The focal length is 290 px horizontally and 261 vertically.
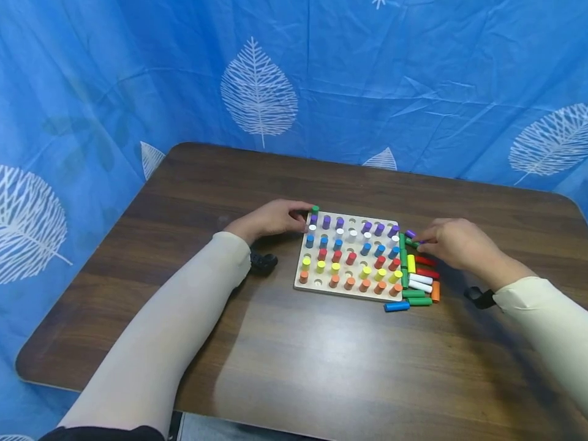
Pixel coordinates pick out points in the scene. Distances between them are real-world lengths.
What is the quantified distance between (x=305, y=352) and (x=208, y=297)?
0.184 m

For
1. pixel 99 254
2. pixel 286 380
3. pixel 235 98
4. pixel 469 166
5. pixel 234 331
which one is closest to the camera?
pixel 286 380

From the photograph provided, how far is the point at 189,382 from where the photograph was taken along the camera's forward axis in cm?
42.5

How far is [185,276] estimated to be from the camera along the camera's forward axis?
38.2 centimetres

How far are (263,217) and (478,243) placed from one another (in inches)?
13.65

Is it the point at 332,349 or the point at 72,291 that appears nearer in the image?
the point at 332,349

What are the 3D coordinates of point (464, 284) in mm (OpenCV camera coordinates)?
(315, 131, 520)

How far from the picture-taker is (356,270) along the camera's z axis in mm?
526

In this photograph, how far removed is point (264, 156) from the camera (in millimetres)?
756

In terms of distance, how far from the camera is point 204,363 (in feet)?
1.437

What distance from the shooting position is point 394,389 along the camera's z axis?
41.8 centimetres

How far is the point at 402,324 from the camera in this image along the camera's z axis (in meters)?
0.479

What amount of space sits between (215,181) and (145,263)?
0.813ft

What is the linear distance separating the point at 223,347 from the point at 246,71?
54.3 cm

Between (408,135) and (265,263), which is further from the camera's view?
(408,135)

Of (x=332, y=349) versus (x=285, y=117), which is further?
(x=285, y=117)

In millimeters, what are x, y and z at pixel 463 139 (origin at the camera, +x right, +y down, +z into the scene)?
(366, -194, 607)

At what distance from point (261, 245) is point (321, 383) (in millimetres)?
280

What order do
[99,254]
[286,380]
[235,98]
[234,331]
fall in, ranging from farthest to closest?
[235,98] → [99,254] → [234,331] → [286,380]

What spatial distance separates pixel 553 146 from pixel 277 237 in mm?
600

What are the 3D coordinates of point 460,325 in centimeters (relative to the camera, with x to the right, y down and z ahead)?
(28.4, 19.9, 48.1)

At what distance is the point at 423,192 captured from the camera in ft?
2.191

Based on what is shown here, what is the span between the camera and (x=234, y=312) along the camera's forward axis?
19.18 inches
